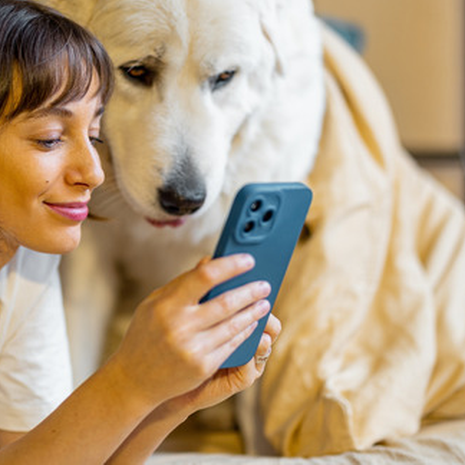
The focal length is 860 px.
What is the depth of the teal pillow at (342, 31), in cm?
212.3
